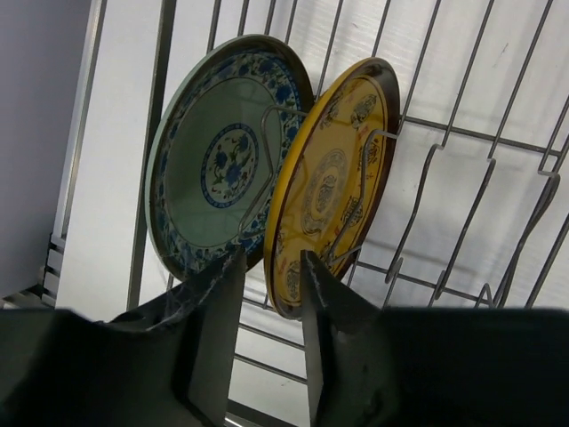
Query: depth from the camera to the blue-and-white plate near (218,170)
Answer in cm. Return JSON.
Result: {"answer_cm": 20.6}
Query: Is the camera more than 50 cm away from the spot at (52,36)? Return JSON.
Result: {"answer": false}
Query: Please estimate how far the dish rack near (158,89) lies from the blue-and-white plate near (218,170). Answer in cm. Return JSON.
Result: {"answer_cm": 13.8}
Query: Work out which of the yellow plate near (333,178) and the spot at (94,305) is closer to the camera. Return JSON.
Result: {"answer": "yellow plate near (333,178)"}
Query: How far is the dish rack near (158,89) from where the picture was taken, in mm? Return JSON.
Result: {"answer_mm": 295}
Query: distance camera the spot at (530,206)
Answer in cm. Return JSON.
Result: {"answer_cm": 24.8}
